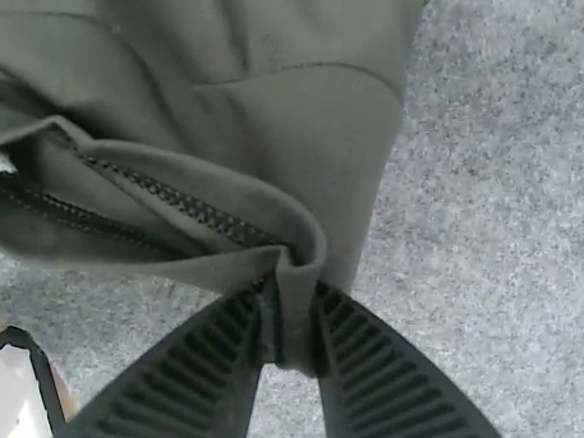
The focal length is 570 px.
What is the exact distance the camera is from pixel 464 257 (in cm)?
27.5

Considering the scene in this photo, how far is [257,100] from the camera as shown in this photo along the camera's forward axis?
0.209m

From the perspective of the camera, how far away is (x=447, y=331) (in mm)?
288

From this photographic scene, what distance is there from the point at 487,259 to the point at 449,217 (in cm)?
3.2

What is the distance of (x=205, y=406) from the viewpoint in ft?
0.306

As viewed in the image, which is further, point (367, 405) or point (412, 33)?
point (412, 33)

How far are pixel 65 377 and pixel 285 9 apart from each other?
0.185 meters

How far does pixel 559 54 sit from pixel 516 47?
21 mm

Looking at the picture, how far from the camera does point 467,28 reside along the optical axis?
237 millimetres

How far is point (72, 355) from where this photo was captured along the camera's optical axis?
0.264 m

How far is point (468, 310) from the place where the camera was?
0.285 meters

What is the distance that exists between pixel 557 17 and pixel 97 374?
0.257 m

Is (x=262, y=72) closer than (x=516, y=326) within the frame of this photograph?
Yes

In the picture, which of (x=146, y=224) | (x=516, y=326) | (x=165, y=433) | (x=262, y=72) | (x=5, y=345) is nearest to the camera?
(x=165, y=433)

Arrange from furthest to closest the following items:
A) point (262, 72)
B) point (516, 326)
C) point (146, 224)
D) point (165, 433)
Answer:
1. point (516, 326)
2. point (262, 72)
3. point (146, 224)
4. point (165, 433)

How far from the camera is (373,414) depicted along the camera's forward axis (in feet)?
0.302

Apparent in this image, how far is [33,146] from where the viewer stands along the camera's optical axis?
0.188 m

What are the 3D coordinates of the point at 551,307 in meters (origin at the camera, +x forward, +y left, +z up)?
(0.291, -0.134, -0.046)

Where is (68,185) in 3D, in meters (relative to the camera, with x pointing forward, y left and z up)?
(0.192, 0.072, 0.011)

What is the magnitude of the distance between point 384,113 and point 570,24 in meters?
0.101

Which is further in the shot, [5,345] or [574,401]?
[574,401]

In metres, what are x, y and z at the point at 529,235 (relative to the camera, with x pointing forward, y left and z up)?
(0.275, -0.116, -0.008)
